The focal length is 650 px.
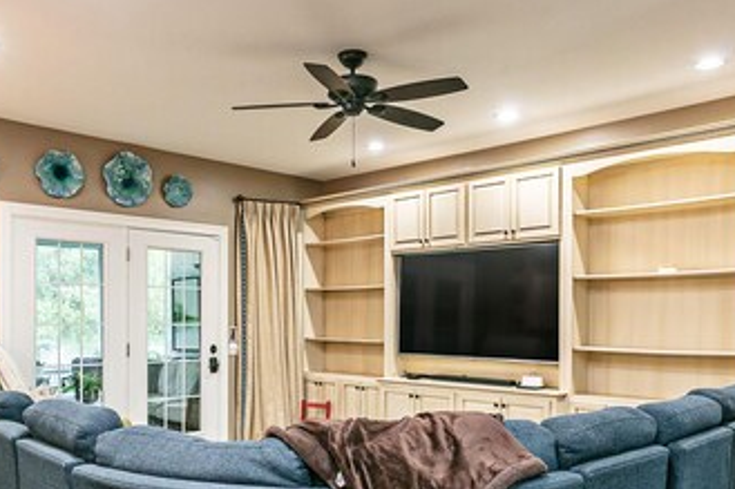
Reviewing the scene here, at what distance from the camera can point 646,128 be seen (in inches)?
196

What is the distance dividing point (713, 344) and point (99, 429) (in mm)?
4069

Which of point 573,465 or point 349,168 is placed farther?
point 349,168

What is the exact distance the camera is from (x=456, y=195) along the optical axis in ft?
18.4

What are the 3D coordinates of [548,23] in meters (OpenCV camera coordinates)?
(0.88, -1.07, 3.46)

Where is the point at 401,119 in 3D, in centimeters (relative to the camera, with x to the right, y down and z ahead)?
(17, -68, 376)

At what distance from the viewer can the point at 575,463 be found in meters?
2.04

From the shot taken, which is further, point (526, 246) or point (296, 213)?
point (296, 213)

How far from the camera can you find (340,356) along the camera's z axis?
676cm

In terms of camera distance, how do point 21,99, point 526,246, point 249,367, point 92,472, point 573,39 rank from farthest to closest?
point 249,367, point 526,246, point 21,99, point 573,39, point 92,472

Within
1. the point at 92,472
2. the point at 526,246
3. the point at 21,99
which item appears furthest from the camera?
the point at 526,246

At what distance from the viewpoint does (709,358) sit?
4.52m

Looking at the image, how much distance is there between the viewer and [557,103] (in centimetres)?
472

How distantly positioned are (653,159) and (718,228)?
64cm

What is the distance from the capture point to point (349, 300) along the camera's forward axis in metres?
6.71

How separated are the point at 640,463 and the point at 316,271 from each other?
192 inches

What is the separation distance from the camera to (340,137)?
5486 millimetres

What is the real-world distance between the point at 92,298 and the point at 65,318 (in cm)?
27

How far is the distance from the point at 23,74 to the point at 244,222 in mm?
2594

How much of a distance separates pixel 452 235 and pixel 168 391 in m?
2.83

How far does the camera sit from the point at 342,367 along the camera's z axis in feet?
22.0

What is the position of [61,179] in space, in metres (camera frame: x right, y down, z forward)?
(-2.39, -0.49, 5.02)
